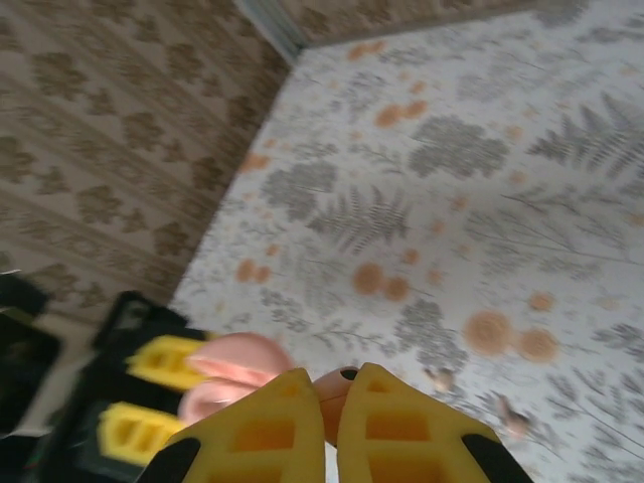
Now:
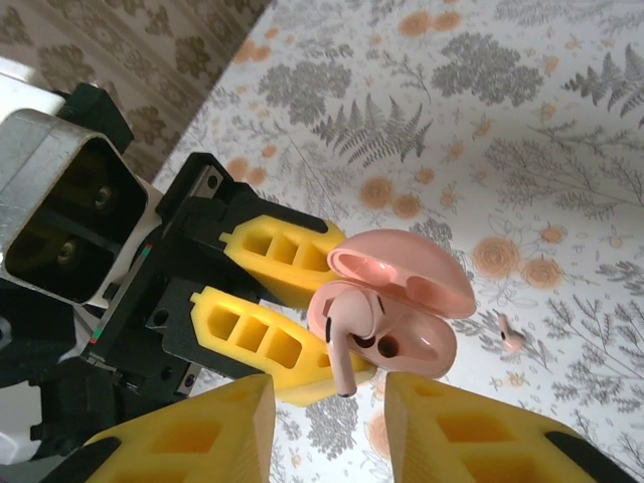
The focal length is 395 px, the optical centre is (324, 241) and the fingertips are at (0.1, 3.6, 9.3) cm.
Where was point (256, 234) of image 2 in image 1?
[154, 353]
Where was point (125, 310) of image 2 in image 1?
[57, 435]
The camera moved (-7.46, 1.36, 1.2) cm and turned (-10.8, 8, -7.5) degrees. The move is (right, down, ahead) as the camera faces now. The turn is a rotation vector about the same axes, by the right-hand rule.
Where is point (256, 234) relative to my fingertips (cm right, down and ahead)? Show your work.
Same point in image 1: (154, 353)
Lens distortion: small
With the camera's turn undone = (154, 353) rotated by (10.8, -8, 7.5) degrees = (81, 254)
Disparity in x = 81 − 256 = -175 px
Pixels from centre = 81 − 324 = -243 px
Depth = (focal length × move right − pixels from centre × move ahead) / disparity = (395 × (-7.46) − (-243) × 1.2) / (-175) = (-2946.7 − (-291.6)) / (-175) = -2655.1 / (-175) = 15.2 cm
Right of the camera = (x − centre x) × depth / focal length = (256 − 324) × 15.2 / 395 = -2.6 cm
Down from the camera = (y − centre y) × depth / focal length = (234 − 241) × 15.2 / 395 = -0.3 cm
From the fingertips = (right, down, depth) − fingertips = (-2.6, -0.3, 15.2) − (0.1, 3.6, 9.3) = (-2.7, -3.9, 5.9) cm
Between the fingers? no
